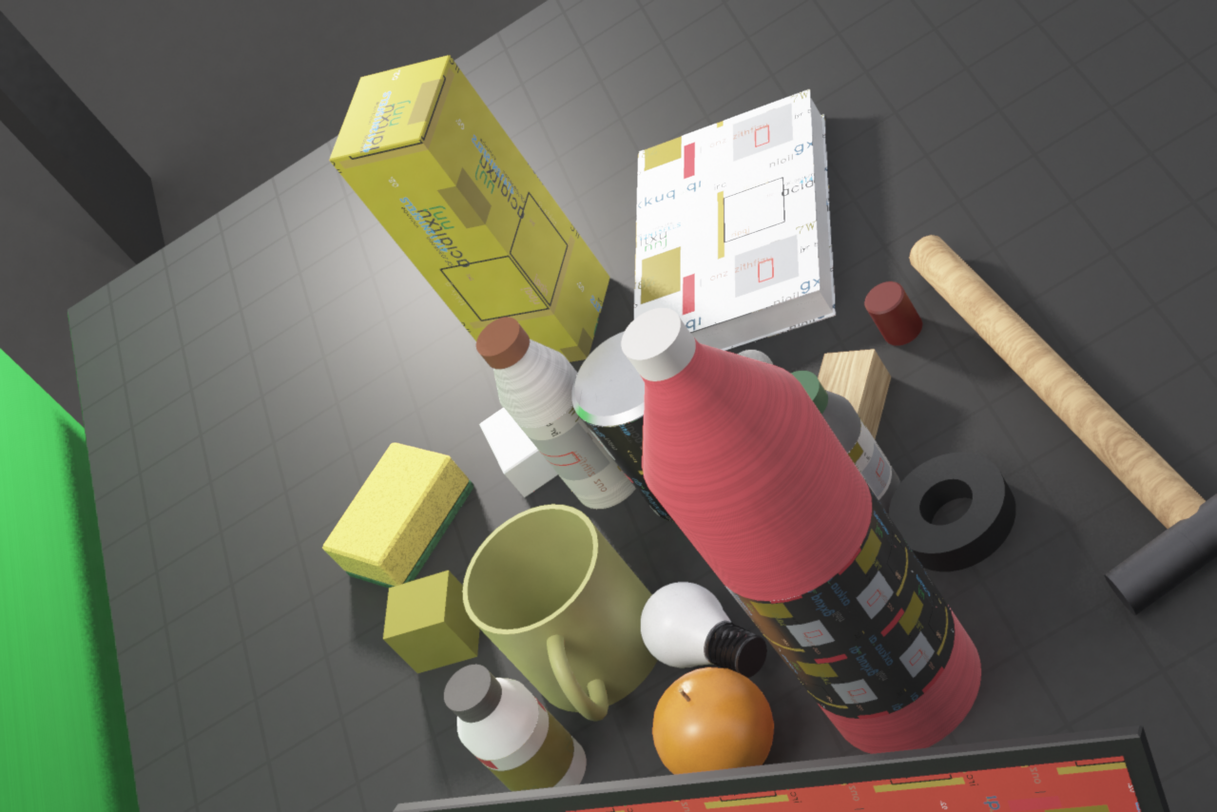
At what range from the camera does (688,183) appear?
149.8 cm

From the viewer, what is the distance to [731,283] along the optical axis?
141.3cm

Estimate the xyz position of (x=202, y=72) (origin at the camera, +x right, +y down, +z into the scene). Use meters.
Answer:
(-0.676, -0.556, 3.605)

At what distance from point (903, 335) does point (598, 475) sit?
20.9cm

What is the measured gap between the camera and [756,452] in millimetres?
995

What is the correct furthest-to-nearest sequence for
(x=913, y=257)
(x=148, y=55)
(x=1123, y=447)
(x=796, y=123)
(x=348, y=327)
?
(x=148, y=55)
(x=348, y=327)
(x=796, y=123)
(x=913, y=257)
(x=1123, y=447)

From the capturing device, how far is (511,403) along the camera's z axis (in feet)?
4.31

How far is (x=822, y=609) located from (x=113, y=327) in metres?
0.90

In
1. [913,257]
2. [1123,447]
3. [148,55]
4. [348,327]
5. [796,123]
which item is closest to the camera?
[1123,447]

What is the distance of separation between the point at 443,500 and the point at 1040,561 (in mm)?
422

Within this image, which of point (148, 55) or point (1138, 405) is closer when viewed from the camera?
point (1138, 405)

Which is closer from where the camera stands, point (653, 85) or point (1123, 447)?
point (1123, 447)

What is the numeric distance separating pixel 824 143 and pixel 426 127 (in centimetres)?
30.7

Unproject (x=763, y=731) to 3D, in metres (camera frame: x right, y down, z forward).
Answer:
(0.084, 0.176, 1.169)

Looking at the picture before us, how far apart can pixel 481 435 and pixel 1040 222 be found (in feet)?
1.32

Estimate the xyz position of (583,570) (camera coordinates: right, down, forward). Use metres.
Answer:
(-0.015, 0.100, 1.319)

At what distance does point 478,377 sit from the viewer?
1.52m

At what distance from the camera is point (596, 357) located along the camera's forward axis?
4.268 ft

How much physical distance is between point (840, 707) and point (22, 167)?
9.383 feet

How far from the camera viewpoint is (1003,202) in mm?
1379

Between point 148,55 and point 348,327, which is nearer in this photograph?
point 348,327

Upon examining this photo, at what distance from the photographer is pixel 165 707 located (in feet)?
4.79

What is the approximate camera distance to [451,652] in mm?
1350
